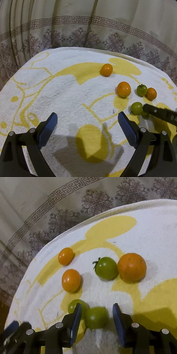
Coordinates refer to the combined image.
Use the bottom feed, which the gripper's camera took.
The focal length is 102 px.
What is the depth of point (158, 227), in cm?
15.9
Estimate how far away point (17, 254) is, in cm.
45.7
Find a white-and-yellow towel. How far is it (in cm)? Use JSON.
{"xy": [171, 247], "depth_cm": 12.4}
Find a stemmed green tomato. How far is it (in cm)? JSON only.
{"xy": [105, 268], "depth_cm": 14.0}
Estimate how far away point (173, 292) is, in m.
0.098
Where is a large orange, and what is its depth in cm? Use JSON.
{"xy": [131, 267], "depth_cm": 11.8}
